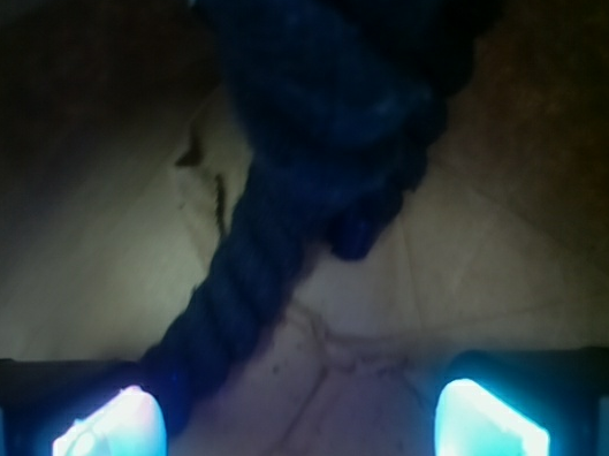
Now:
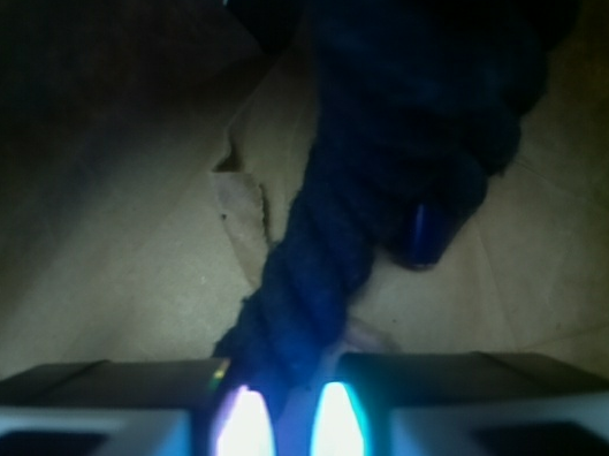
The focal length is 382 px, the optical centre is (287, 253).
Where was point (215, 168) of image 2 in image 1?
[177, 162]
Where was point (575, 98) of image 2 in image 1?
[500, 117]
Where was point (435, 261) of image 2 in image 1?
[364, 255]
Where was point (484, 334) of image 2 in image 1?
[396, 315]
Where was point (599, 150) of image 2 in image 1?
[517, 164]
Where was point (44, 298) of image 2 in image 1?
[29, 269]
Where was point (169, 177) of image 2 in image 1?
[137, 168]
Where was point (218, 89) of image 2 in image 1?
[182, 87]
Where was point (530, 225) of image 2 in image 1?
[447, 225]
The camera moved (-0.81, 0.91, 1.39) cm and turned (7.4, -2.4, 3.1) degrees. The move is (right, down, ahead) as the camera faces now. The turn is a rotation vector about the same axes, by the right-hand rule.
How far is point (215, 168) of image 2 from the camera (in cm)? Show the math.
In image 1: (177, 162)
Lens distortion: small
Corrected for the turn = (177, 162) rotated by (-7.4, 2.4, -3.1) degrees = (193, 219)
Shift in y = 219 - 168 = 51 px
Pixels from centre = 219 - 253 = -34 px
Depth = (focal length · move down - pixels from centre · move ahead) / shift = (382 · 0.91 - (-34) · 1.39) / 51 = (347.62 - (-47.26)) / 51 = 394.88 / 51 = 7.7 cm
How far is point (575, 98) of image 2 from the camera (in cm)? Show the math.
In image 1: (500, 117)
Lens distortion: too large to triangulate
Depth by eye ≈ 7.5 cm
